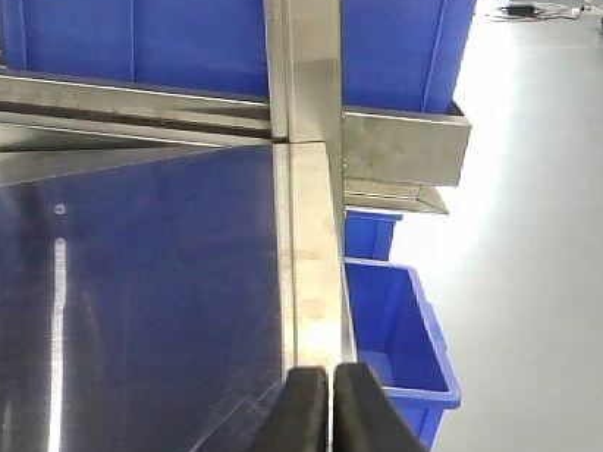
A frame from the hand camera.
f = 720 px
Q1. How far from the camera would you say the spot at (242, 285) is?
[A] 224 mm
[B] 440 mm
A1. B

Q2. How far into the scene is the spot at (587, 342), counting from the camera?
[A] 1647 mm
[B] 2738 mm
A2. A

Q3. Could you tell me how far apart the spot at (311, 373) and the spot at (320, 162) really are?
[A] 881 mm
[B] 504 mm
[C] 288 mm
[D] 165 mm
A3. B

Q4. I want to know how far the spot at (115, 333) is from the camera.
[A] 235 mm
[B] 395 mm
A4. B

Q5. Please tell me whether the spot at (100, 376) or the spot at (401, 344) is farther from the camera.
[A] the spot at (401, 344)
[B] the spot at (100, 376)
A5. A

